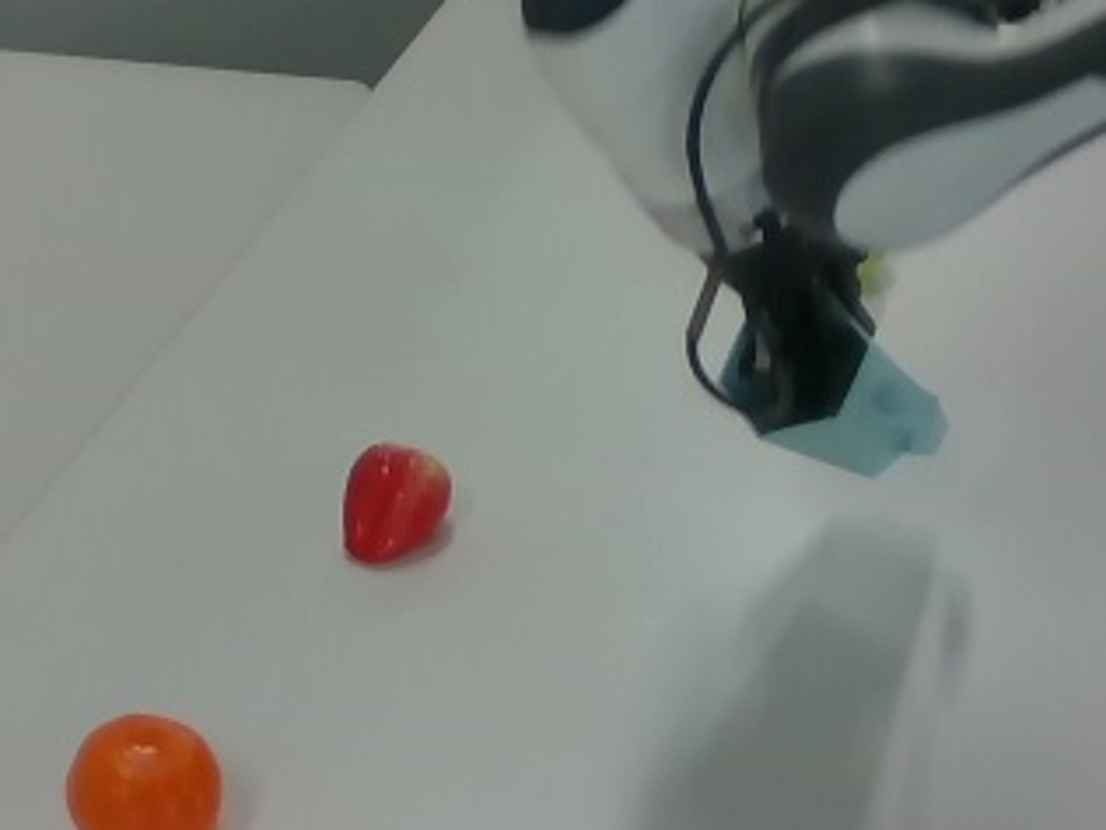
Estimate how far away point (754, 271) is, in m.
1.02
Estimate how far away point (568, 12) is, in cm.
87.2
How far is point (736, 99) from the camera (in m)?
0.92
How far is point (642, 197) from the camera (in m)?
0.98
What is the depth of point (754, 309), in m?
1.07
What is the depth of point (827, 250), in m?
1.03
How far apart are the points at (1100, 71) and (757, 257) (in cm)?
22.9
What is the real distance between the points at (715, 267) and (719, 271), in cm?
0.3
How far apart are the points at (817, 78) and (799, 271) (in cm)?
20.5
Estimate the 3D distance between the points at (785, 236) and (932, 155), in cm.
18.7
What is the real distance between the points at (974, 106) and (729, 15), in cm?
12.4
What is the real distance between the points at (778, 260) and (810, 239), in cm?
1.8
